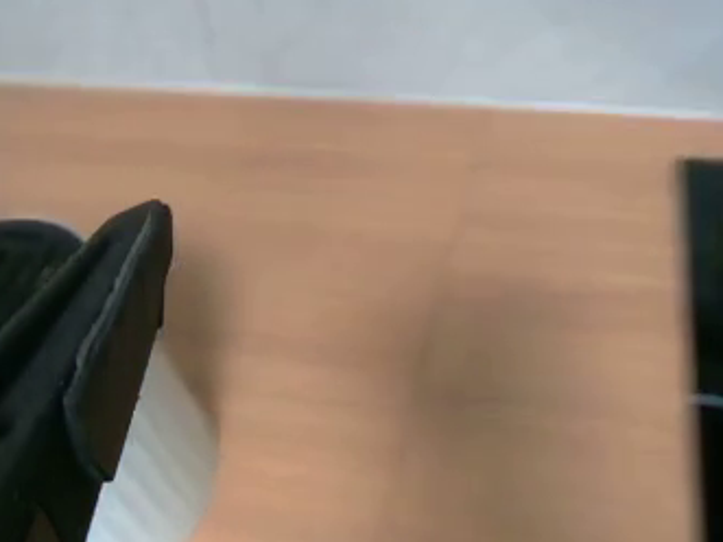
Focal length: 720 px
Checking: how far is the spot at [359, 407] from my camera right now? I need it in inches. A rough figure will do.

approx. 21in

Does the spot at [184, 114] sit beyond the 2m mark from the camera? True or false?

false

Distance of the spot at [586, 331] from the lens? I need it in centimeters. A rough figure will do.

approx. 56cm

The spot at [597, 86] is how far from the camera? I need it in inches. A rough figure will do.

approx. 26in

